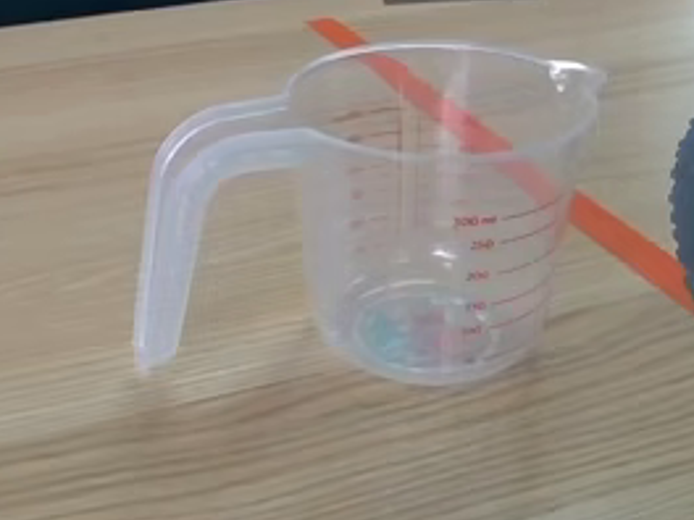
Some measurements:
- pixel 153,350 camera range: 31.9 cm
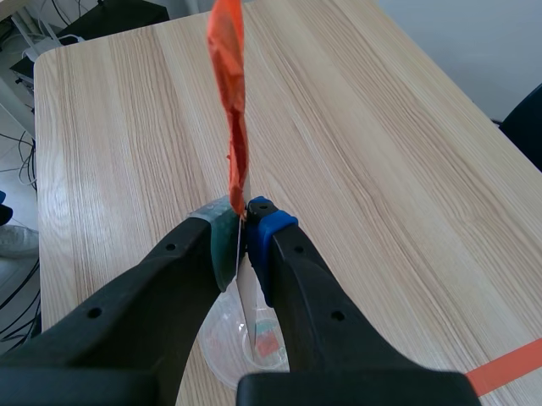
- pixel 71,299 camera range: 35.0 cm
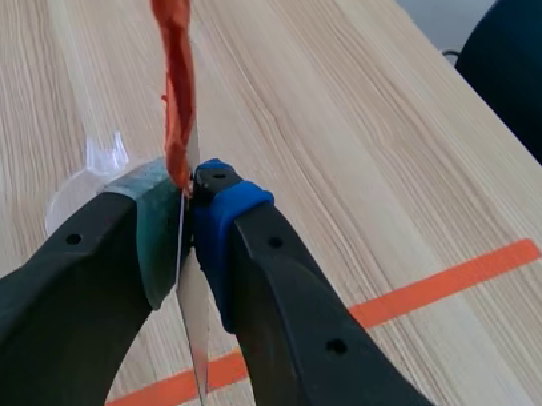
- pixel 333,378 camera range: 6.4 cm
